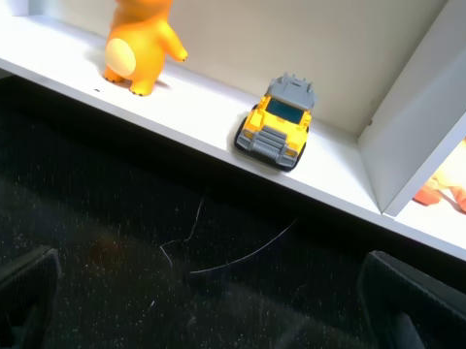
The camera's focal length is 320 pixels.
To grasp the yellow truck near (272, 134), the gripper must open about 5.4 cm.
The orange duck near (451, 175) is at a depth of 34.9 cm.
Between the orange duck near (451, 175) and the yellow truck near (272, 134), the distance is 23.5 cm.
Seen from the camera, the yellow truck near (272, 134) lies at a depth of 27.6 cm.
